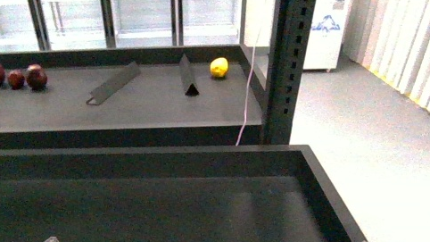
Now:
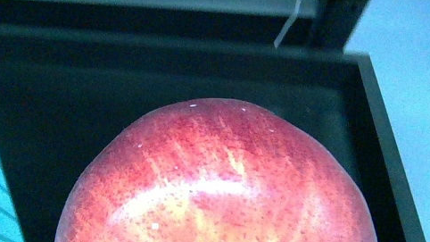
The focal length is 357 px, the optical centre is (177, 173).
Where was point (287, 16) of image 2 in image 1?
[240, 125]
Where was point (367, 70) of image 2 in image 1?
[309, 154]
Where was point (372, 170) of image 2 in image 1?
[330, 225]
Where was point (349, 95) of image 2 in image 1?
[301, 176]
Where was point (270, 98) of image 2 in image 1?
[238, 186]
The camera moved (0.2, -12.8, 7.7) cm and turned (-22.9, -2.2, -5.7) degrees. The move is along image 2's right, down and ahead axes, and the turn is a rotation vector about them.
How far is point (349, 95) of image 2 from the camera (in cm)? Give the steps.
Same point in image 1: (301, 176)
Lens distortion: small
Without the rotation = (301, 176) rotated by (22.9, 2.2, 5.7) degrees = (333, 40)
Disparity in y = 40 - 95 = -55 px
Pixels from centre = 40 - 173 = -133 px
Depth = (focal length · move down - pixels from centre · move ahead) / disparity = (357 · (-12.8) - (-133) · 7.7) / (-55) = (-4569.6 - (-1024.1)) / (-55) = -3545.5 / (-55) = 64.5 cm
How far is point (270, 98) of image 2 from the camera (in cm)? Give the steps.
Same point in image 1: (238, 186)
Lens distortion: small
Without the rotation = (238, 186) rotated by (22.9, 2.2, 5.7) degrees = (263, 45)
Disparity in y = 45 - 98 = -53 px
Pixels from centre = 45 - 173 = -128 px
Depth = (focal length · move down - pixels from centre · move ahead) / disparity = (357 · (-12.8) - (-128) · 7.7) / (-53) = (-4569.6 - (-985.6)) / (-53) = -3584 / (-53) = 67.6 cm
